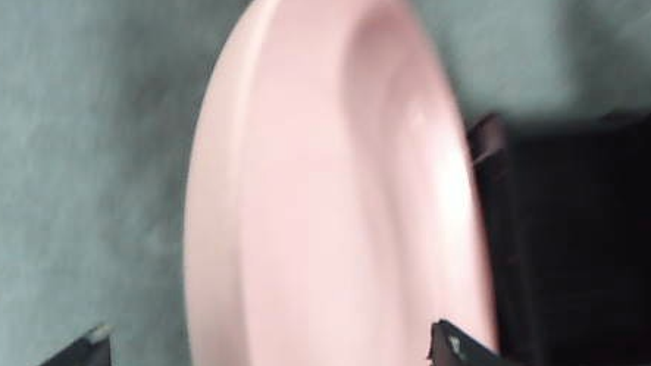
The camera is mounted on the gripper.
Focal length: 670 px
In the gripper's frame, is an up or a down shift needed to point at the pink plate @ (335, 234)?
down

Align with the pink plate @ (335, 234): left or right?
right

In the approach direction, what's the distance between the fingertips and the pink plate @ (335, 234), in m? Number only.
0.118

